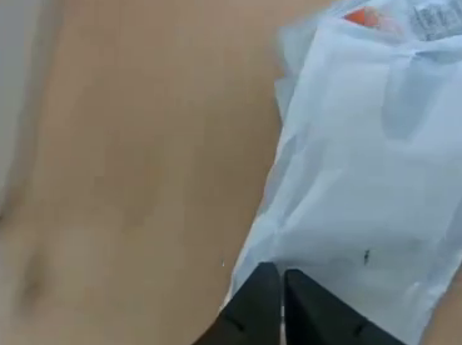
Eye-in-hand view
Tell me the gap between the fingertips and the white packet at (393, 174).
1.6 inches
